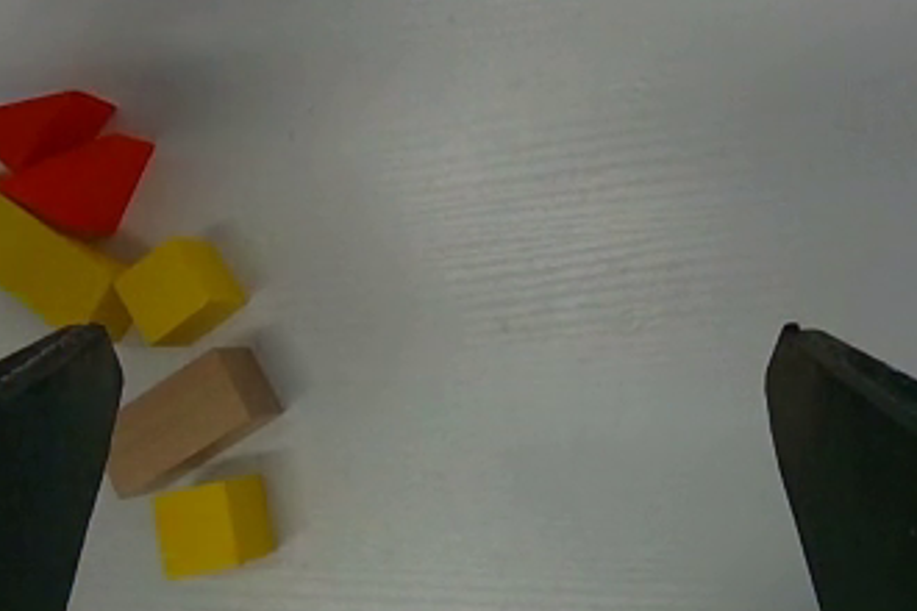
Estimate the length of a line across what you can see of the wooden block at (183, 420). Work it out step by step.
Actual span: about 2.6 cm
Edge pixels: (161, 385), (209, 460)
Span in the image = sqrt((209 - 161)^2 + (460 - 385)^2) = 89 px
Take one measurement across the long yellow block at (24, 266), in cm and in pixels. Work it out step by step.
Actual span: about 2.4 cm
Edge pixels: (7, 291), (50, 229)
Span in the image = sqrt((50 - 7)^2 + (291 - 229)^2) = 75 px
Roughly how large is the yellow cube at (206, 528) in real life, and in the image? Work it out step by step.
Actual span: about 3.2 cm
Edge pixels: (160, 538), (269, 515)
Span in the image = sqrt((269 - 160)^2 + (538 - 515)^2) = 111 px
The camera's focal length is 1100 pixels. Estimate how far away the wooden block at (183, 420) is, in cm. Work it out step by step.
Depth = focal length * actual span / span in the image = 1100 * 2.6 / 89 = 32.1 cm
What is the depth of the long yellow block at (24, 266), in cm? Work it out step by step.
Depth = focal length * actual span / span in the image = 1100 * 2.4 / 75 = 35.2 cm
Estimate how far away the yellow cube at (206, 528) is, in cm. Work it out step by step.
Depth = focal length * actual span / span in the image = 1100 * 3.2 / 111 = 31.7 cm
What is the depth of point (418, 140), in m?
0.340
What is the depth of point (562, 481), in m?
0.314
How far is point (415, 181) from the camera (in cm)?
33.8
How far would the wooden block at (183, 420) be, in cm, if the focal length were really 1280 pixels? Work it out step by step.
Depth = focal length * actual span / span in the image = 1280 * 2.6 / 89 = 37.4 cm
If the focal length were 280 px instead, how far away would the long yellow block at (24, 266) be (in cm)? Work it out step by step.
Depth = focal length * actual span / span in the image = 280 * 2.4 / 75 = 9.0 cm
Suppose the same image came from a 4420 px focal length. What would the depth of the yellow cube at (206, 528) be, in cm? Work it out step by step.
Depth = focal length * actual span / span in the image = 4420 * 3.2 / 111 = 127.4 cm
